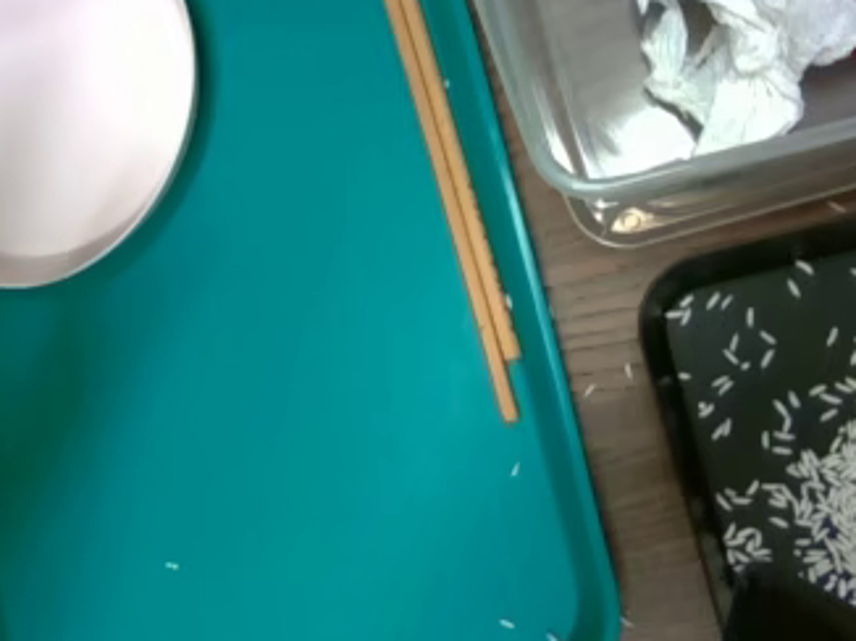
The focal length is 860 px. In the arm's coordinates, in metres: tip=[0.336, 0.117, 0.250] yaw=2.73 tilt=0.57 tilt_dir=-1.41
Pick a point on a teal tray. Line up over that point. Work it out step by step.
Teal tray: pixel (211, 405)
Spot straight below the gripper: (527, 411)
Offset right in the picture ≈ -0.139 m
Offset up in the picture ≈ -0.003 m
Picture right, in the arm's axes = (cos(yaw), sin(yaw)) = (cos(2.73), sin(2.73)) = (-0.916, 0.400)
Picture up, in the arm's axes = (-sin(yaw), cos(yaw)) = (-0.400, -0.916)
Move = offset right × picture right + offset up × picture up = -0.139 × (-0.916, 0.400) + (-0.003) × (-0.400, -0.916) = (0.129, -0.053) m
Target = tip + move = (0.336, 0.117) + (0.129, -0.053) = (0.465, 0.064) m
Length of the move = √(0.129² + (-0.053)²) = 0.139 m
Lined up already (within 0.02 m)? 0.139 ≥ 0.02, so no
